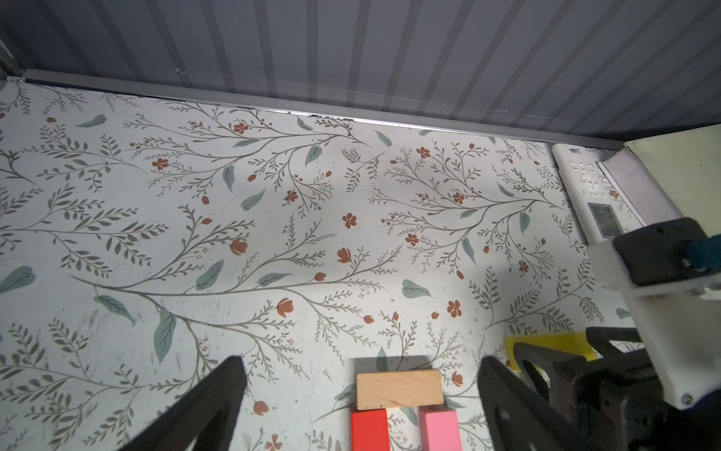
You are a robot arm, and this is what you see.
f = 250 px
the yellow rectangular wooden block near column 401, row 389 horizontal side vs hand: Right.
the white remote near column 604, row 215 lateral offset relative to the gripper: Right 0.325 m.
the yellow rectangular wooden block near column 401, row 389 distance along gripper axis: 0.070 m.
fingers to the white remote near column 604, row 215 forward along the tool axis: 0.242 m.
Vertical direction from the gripper axis to the yellow rectangular wooden block near column 401, row 389 in wrist view: Down.
